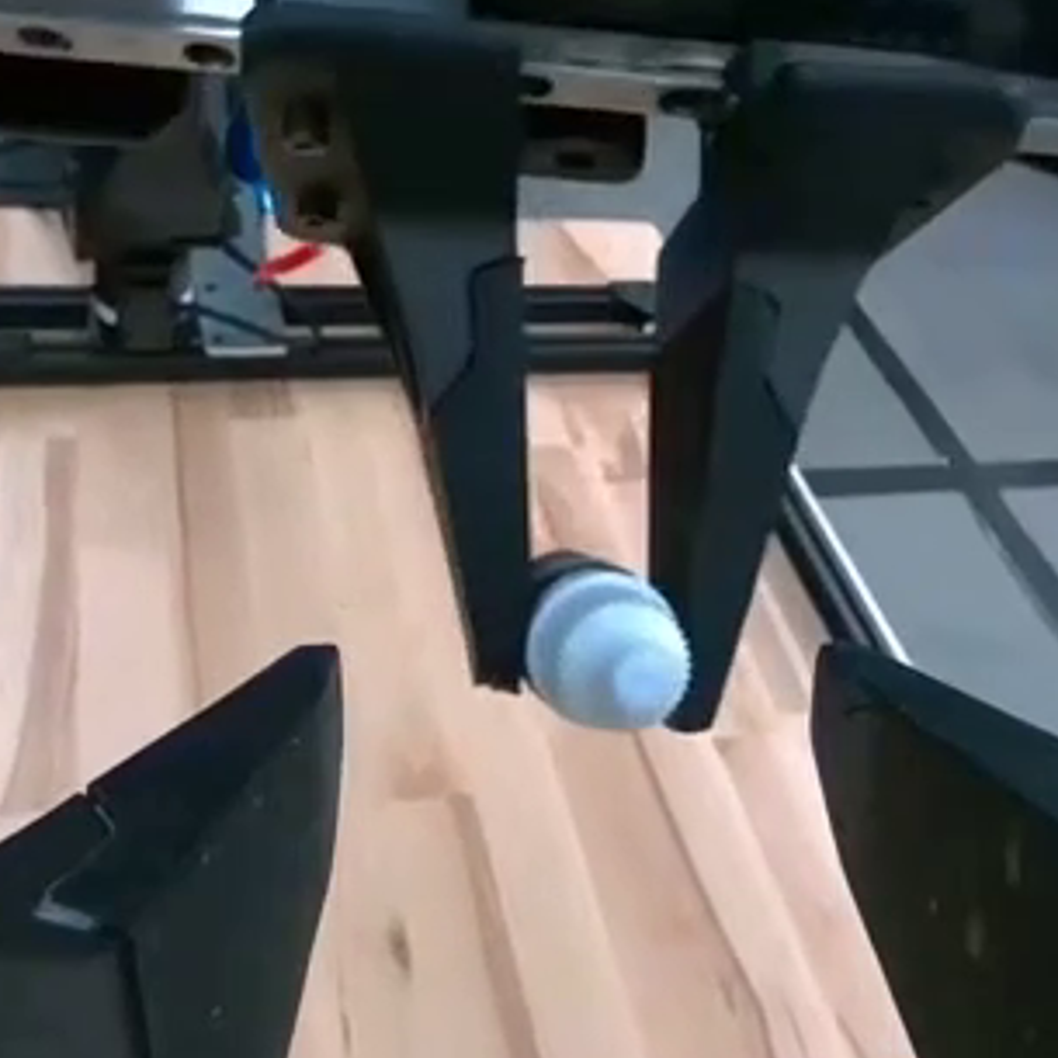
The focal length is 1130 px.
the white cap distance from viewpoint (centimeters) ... 12
